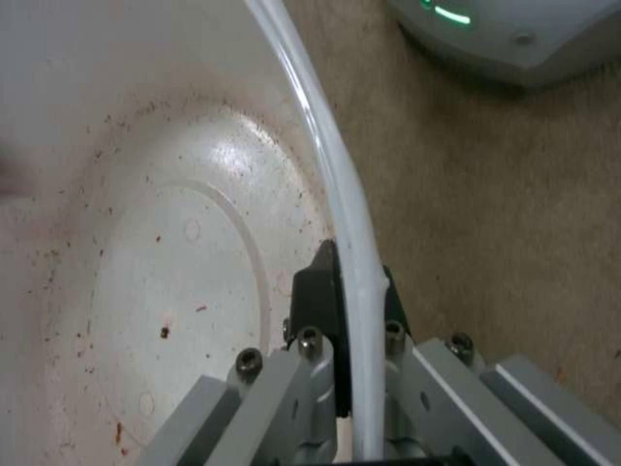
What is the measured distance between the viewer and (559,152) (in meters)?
0.575

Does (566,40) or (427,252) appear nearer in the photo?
(566,40)

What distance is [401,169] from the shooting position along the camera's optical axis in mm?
682

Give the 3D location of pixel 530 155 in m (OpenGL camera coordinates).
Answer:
(0.409, 0.110, -0.592)

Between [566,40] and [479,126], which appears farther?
[479,126]

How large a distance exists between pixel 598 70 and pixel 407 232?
38.5 cm

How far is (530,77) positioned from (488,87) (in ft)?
0.316

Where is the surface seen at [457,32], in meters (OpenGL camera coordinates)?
(0.235, 0.243, -0.510)

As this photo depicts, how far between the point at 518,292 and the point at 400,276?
0.720 ft

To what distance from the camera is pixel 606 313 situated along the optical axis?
21.71 inches

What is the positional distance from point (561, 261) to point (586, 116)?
19.5 cm

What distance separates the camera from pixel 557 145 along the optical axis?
1.890 feet

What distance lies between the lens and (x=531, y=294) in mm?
594

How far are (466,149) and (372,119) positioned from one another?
0.650ft

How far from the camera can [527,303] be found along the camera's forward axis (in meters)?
0.597

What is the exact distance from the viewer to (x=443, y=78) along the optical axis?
0.650 m

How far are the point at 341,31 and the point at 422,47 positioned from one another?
0.603 feet

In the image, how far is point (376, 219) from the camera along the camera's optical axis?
0.705 metres

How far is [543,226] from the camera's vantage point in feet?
1.918

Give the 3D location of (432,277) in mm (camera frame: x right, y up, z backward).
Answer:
(253, -68, -663)
